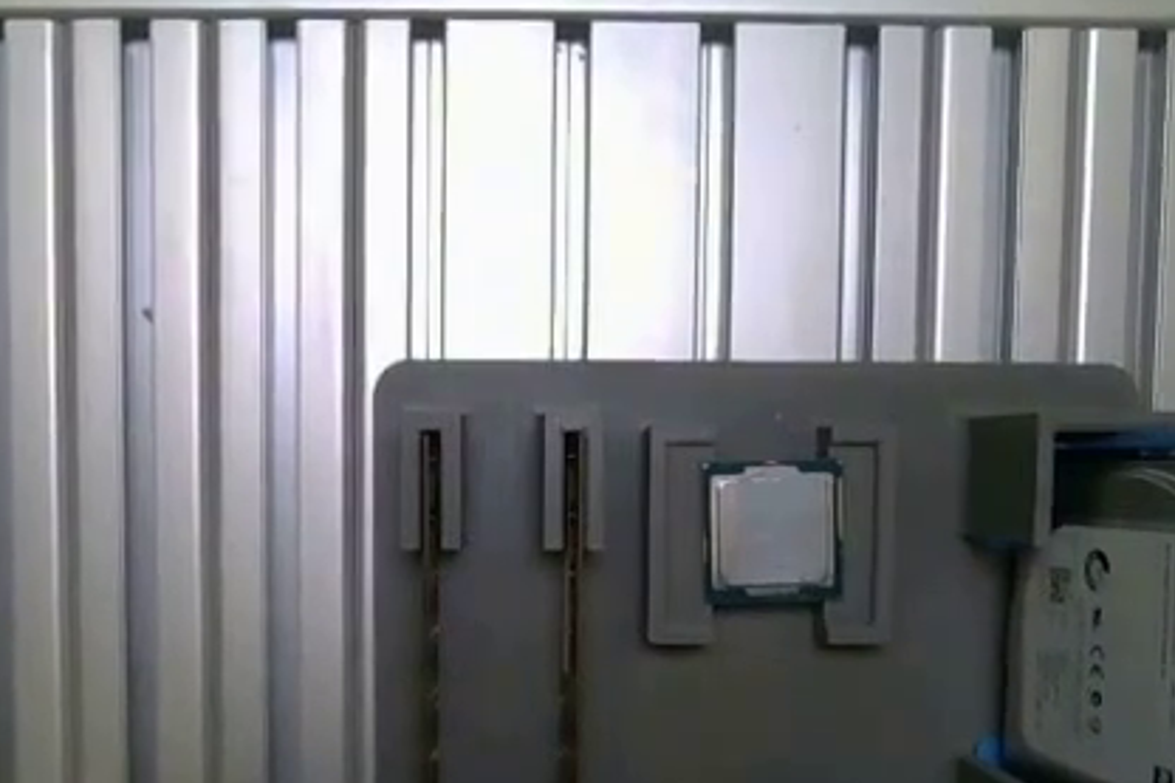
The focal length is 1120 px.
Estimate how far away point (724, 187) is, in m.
0.302
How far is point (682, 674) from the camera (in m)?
0.302
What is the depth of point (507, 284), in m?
0.303
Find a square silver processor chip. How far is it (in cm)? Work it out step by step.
Location: (772, 513)
Opposite edges: (772, 464), (772, 600)
Apparent size = 600 - 464 = 136 px
True size ≈ 3.5 cm
Distance from the camera = focal length · true size / apparent size = 1120 · 3.5 / 136 = 28.8 cm
